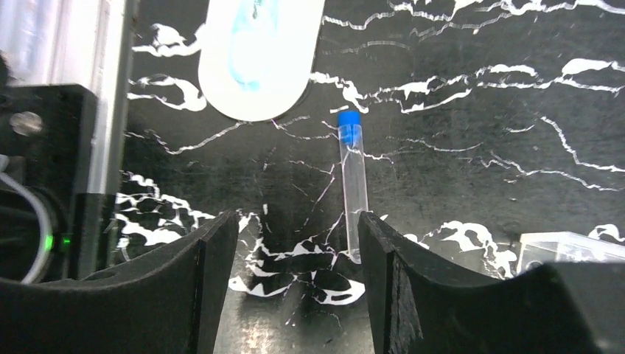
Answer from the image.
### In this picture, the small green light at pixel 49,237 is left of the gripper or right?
left

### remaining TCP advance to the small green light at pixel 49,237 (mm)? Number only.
7

